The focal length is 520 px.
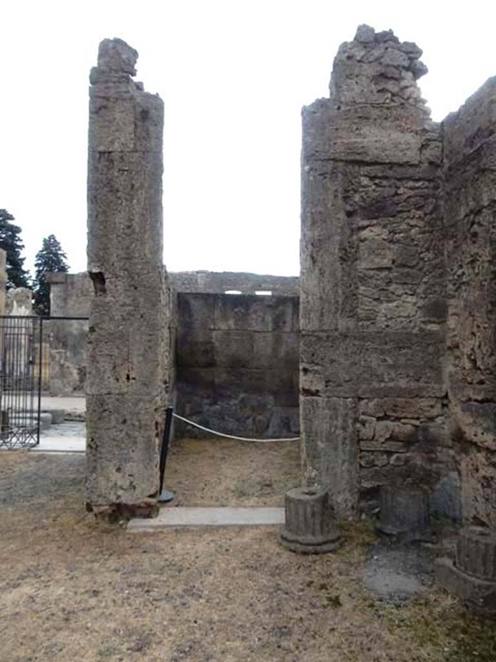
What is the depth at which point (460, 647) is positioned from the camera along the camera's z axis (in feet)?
8.63

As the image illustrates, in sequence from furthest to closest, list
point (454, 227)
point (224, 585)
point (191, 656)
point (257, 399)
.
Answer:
point (257, 399) → point (454, 227) → point (224, 585) → point (191, 656)

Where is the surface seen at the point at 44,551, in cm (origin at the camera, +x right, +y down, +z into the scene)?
(-150, 162, 385)

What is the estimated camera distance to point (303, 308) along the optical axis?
464 centimetres

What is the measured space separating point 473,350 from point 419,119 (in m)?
2.13

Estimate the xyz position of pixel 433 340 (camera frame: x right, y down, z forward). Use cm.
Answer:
(162, 8, 458)

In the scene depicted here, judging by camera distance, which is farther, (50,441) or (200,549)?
(50,441)

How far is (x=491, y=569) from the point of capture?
123 inches

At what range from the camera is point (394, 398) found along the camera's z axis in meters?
4.57

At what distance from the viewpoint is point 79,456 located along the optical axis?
734 centimetres

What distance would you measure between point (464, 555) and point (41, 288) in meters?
31.8

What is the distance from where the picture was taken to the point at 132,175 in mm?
4496

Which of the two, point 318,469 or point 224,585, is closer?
point 224,585

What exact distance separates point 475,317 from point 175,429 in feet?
16.2

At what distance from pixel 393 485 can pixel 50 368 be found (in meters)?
11.4

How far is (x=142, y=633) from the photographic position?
2.78 m

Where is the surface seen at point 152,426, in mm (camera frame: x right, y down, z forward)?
(-813, 813, 4477)

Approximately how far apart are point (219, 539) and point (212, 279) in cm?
887

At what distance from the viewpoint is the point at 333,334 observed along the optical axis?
456cm

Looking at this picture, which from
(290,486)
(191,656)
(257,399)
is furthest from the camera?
(257,399)

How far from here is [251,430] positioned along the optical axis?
26.1 feet

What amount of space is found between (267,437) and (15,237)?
2789cm

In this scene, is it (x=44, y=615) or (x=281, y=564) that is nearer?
(x=44, y=615)
